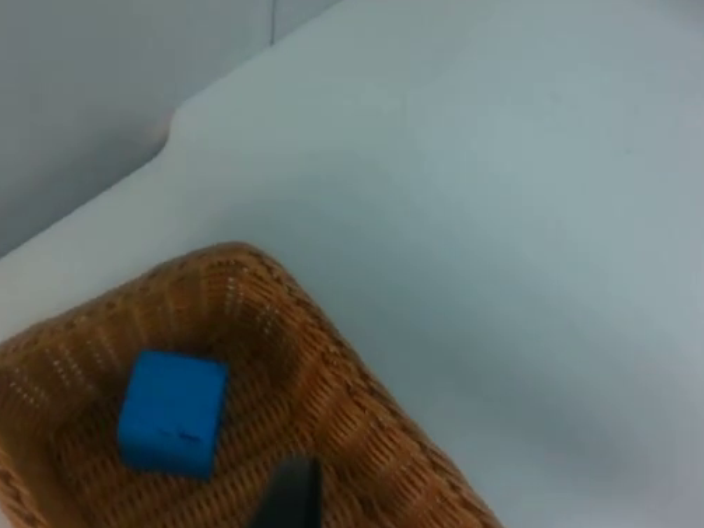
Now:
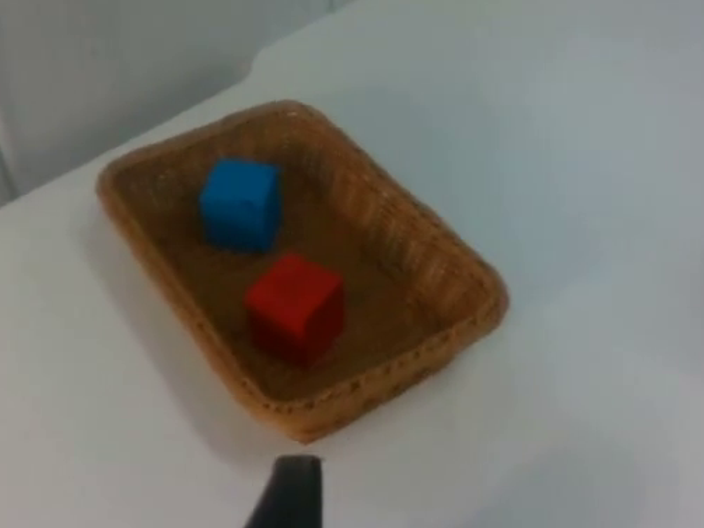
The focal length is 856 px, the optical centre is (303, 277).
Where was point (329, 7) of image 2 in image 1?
[268, 38]
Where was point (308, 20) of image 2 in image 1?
[241, 58]
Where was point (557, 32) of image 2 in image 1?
[554, 95]
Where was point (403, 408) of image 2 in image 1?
out of view
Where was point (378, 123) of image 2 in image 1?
[342, 237]
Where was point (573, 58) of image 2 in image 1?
[575, 137]
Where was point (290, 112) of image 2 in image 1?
[237, 262]
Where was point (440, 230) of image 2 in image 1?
[459, 494]
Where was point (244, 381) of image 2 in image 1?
out of view
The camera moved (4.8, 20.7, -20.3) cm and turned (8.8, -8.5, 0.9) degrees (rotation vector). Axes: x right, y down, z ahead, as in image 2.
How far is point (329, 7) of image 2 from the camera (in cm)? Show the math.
In image 1: (268, 38)
Lens distortion: small
With the camera's turn undone = (268, 38) rotated by (-8.8, 8.5, -0.9) degrees = (392, 174)
Parallax in y = 174 - 7 = 167 px
Pixels from centre = 174 - 277 = -103 px
Depth = (focal length * move down - pixels from centre * move ahead) / parallax = (856 * 20.7 - (-103) * (-20.3)) / 167 = (17719.2 - 2090.9) / 167 = 15628.3 / 167 = 93.6 cm
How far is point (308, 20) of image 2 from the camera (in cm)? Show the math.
In image 1: (241, 58)
Lens distortion: small
With the camera's turn undone = (241, 58) rotated by (-8.8, 8.5, -0.9) degrees = (366, 194)
Parallax in y = 194 - 20 = 174 px
Pixels from centre = 194 - 277 = -83 px
Depth = (focal length * move down - pixels from centre * move ahead) / parallax = (856 * 20.7 - (-83) * (-20.3)) / 174 = (17719.2 - 1684.9) / 174 = 16034.3 / 174 = 92.2 cm
